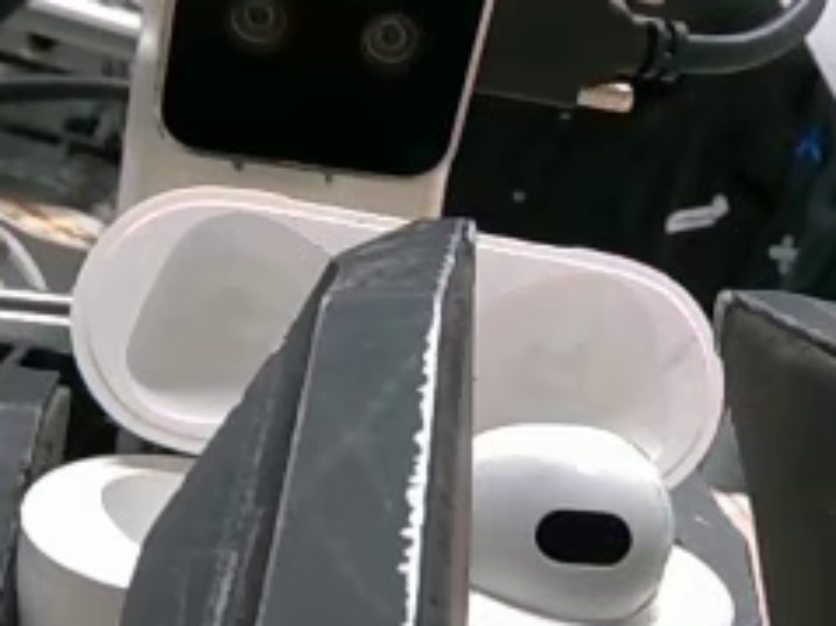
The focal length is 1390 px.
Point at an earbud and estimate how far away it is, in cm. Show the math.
Location: (571, 522)
Opposite edges: (570, 619), (575, 427)
Span in pixels = √((575 − 570)² + (619 − 427)²) = 192 px
Physical span ≈ 1.6 cm
Depth = focal length × physical span ÷ span in pixels = 1390 × 1.6 ÷ 192 = 11.6 cm
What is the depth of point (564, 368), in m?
0.16
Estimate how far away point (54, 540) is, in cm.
11.8
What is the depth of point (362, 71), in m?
0.19
